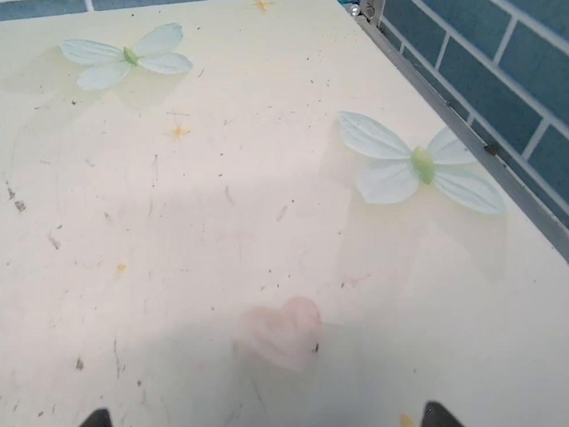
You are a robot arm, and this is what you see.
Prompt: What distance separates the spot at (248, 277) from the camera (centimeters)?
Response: 19.6 cm.

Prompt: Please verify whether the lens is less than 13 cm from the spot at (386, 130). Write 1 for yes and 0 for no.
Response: 0

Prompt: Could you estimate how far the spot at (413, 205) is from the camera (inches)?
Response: 9.2 in.

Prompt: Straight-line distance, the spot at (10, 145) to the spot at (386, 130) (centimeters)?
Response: 25.1 cm.

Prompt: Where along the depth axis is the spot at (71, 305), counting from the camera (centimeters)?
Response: 17.9 cm.

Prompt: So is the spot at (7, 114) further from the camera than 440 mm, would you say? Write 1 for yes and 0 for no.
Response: 0

